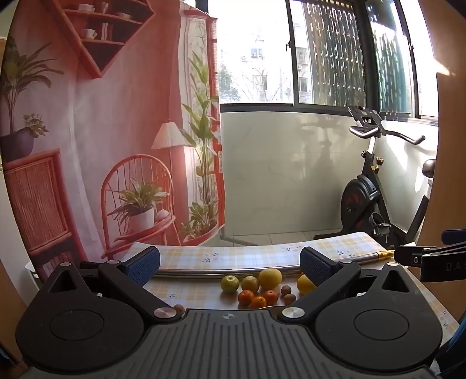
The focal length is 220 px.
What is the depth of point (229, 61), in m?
1.454
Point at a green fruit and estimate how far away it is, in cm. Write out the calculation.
Position in the image: (230, 283)
Edge pixels: (220, 284), (239, 284)
Span in pixels = 239 - 220 = 19 px
Actual span ≈ 4.7 cm
Distance from the camera = focal length × actual span / span in pixels = 220 × 4.7 / 19 = 54.4 cm
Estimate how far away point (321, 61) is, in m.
1.490
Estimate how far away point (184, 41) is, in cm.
92.9
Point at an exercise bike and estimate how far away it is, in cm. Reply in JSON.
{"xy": [363, 195], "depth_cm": 125.4}
